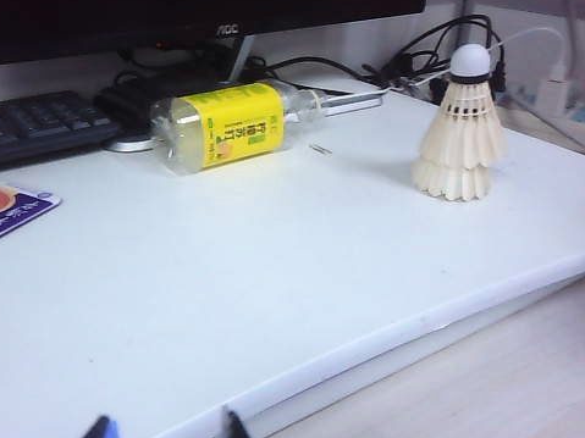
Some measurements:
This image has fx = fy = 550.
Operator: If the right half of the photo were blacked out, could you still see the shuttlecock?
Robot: no
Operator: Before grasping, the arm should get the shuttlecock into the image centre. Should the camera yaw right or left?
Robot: right
